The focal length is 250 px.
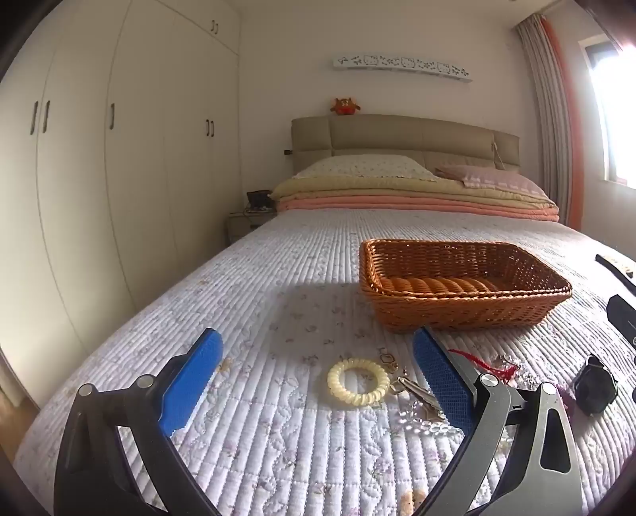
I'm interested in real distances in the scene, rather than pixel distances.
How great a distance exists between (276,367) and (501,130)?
2387 mm

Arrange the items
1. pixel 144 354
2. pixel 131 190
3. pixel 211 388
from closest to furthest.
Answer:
pixel 211 388, pixel 144 354, pixel 131 190

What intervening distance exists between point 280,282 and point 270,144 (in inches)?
70.69

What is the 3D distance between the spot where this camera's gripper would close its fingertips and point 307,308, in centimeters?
18.9

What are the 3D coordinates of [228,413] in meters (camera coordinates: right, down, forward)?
(-0.073, 0.122, 0.162)

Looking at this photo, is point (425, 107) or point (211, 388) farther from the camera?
point (425, 107)

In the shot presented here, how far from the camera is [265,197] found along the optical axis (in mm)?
1936

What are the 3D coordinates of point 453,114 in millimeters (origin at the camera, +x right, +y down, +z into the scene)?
(1100, -1211, 1498)

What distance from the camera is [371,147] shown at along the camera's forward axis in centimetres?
158.3

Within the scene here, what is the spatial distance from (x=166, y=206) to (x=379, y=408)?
4.446 ft

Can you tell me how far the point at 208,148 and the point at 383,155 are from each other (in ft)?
3.78

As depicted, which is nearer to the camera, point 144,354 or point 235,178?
point 144,354

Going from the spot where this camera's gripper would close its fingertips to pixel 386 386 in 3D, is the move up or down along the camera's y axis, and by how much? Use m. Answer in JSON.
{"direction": "down", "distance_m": 0.069}

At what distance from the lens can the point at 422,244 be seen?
36.3 centimetres

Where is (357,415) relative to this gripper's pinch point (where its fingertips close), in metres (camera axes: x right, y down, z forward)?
(0.031, 0.084, 0.032)

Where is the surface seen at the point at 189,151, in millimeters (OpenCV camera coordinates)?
(-793, -687, 1240)

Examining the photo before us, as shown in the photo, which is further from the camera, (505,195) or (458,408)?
(505,195)

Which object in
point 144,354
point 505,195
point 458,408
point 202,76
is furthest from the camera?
point 202,76

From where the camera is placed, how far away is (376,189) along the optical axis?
3.745 ft

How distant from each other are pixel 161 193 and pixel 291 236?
90.1 centimetres

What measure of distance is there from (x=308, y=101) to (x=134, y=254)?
1666 millimetres

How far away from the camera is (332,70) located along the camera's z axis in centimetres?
153.1

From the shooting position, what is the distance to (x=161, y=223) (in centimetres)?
109.2

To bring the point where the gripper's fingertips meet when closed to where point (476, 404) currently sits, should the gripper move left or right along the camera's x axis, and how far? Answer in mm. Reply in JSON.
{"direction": "right", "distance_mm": 50}

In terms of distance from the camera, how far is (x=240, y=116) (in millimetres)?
1772

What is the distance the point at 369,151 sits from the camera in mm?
1590

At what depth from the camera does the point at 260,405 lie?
6.84 inches
